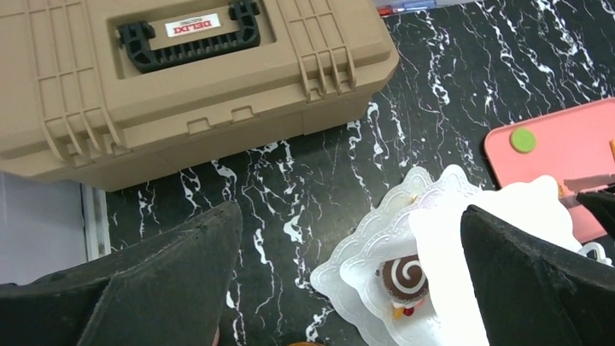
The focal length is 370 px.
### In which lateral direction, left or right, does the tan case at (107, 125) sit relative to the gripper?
Left.

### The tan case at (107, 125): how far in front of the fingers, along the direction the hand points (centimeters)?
Approx. 18.3 centimeters.

